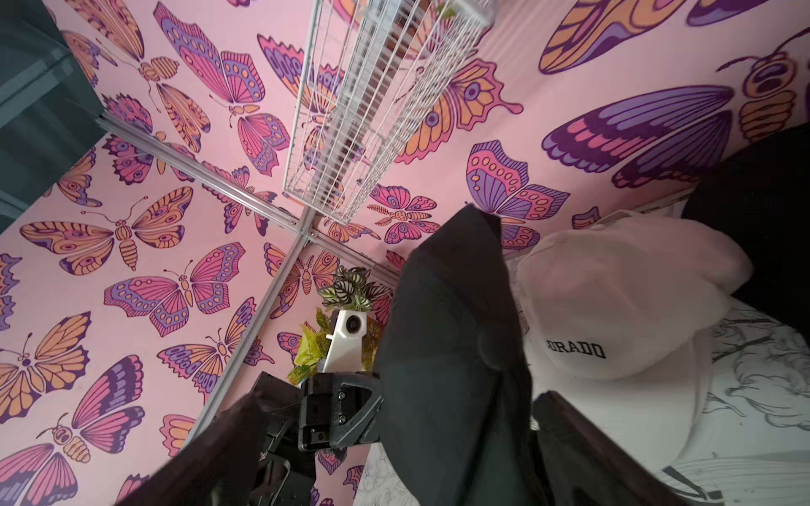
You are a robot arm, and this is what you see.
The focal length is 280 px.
Tool frame: the black fabric seen at (454,413)'s up/down offset from the tool axis in cm? -> down by 3.9 centimeters
The black fabric seen at (454,413): how far in front of the fingers, along the direction the hand points in cm? -> about 2.6 centimeters
If I wanted my jaws lined up with the black fabric seen at (454,413), how far would I slide sideways in cm? -> right by 2.6 centimeters
